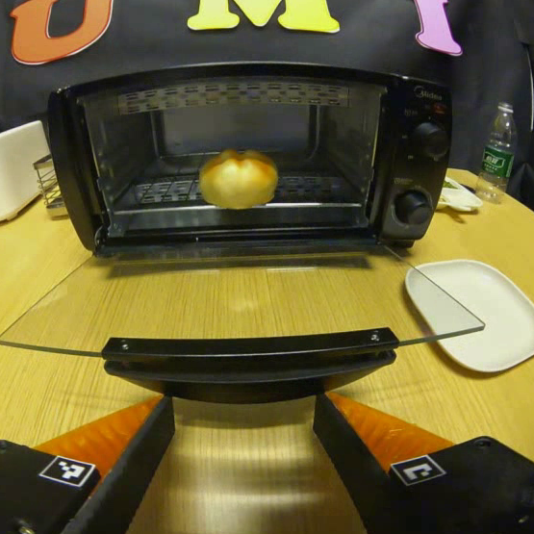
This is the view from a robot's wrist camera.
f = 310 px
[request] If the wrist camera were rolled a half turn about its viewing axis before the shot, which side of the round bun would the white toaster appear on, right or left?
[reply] right
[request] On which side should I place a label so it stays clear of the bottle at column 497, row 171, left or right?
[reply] left
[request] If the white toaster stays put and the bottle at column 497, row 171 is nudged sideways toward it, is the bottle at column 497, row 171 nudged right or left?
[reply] left
